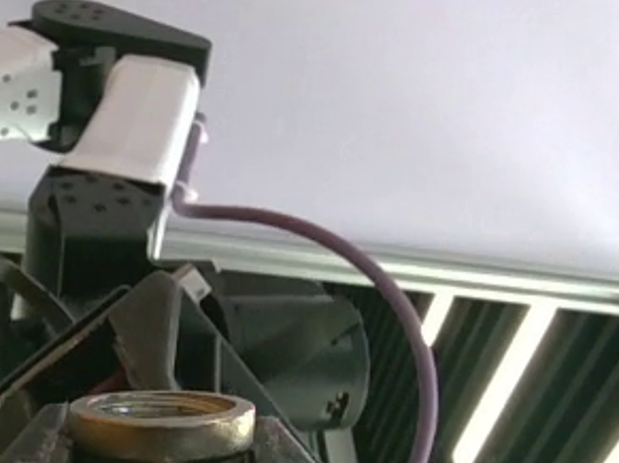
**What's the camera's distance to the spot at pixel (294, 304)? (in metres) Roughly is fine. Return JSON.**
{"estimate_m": 0.36}

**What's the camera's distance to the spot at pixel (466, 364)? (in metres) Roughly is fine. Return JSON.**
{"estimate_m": 4.26}

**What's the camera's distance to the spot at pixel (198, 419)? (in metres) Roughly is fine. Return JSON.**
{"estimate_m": 0.12}

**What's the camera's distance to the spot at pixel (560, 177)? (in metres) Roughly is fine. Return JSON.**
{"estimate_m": 0.91}

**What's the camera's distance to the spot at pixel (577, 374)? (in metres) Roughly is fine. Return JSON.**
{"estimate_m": 3.46}

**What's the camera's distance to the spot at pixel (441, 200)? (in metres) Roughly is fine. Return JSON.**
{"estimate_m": 0.91}

